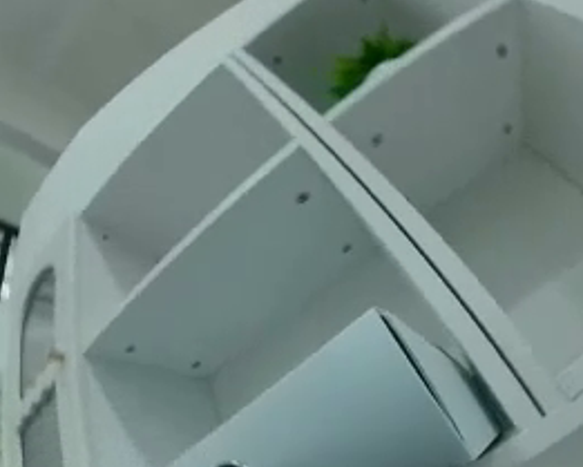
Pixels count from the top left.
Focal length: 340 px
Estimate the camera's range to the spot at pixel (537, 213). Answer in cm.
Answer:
40.1 centimetres
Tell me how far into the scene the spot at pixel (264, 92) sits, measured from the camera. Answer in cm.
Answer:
42.6 centimetres
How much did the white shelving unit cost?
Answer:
I can't tell from the photo.
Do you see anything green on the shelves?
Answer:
Yes, something leafy and green.
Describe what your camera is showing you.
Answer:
A tilted view of a white shelving unit with a curved top, holding a leafy green plant in an upper compartment and a pale box-like object in a lower one.
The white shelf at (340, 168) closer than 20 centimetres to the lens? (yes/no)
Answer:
no
